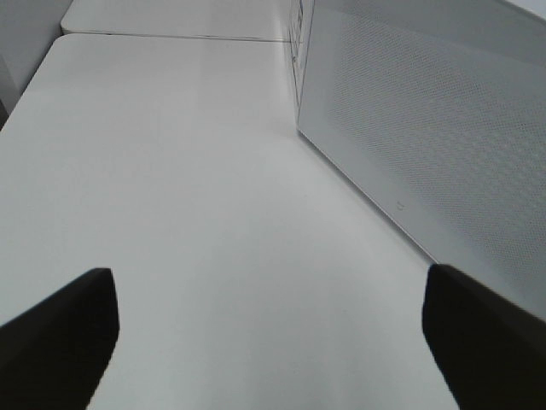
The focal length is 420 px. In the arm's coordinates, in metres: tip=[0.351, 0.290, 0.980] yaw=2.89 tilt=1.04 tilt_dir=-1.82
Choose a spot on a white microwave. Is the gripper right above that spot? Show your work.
White microwave: pixel (421, 93)
Going straight down, the gripper lands: below the image
Gap right in the image ~ 0.129 m
Gap up in the image ~ 0.232 m
Image right, in the arm's axes = (cos(yaw), sin(yaw)) = (cos(2.89), sin(2.89)) = (-0.969, 0.249)
Image up, in the arm's axes = (-sin(yaw), cos(yaw)) = (-0.249, -0.969)
Move = gap right * image right + gap up * image up = 0.129 * (-0.969, 0.249) + 0.232 * (-0.249, -0.969) = (-0.183, -0.193) m
Goal = tip + move = (0.351, 0.290) + (-0.183, -0.193) = (0.168, 0.097) m
Length of the move = sqrt((-0.183)**2 + (-0.193)**2) = 0.266 m
Lined up (within 0.02 m)? 0.266 >= 0.02, so no
